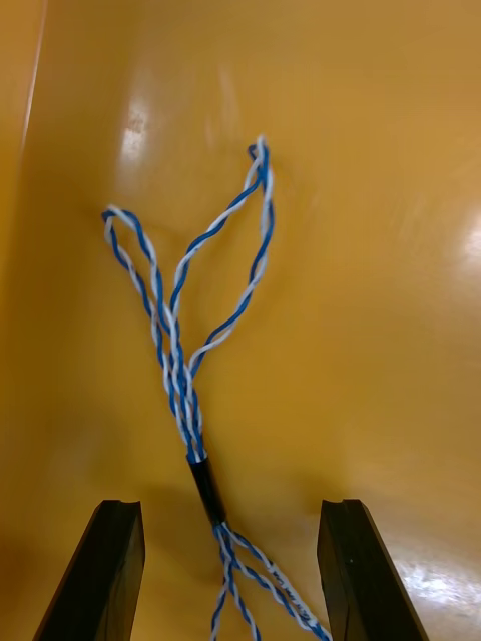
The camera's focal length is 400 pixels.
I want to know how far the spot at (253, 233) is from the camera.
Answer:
about 4 inches
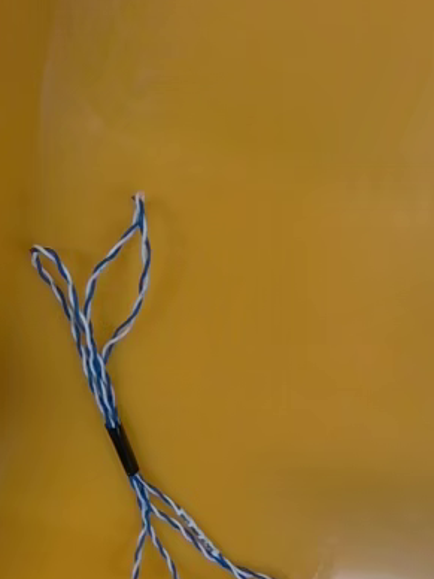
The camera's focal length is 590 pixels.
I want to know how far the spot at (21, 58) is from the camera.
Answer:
about 7 inches
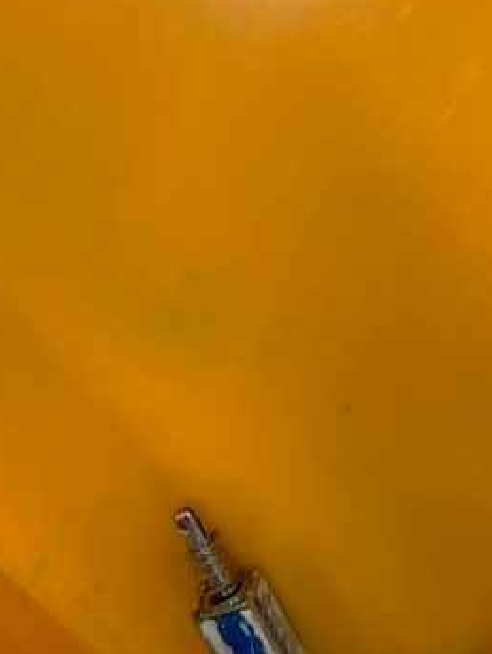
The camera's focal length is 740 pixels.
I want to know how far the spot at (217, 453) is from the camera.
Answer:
about 7 inches
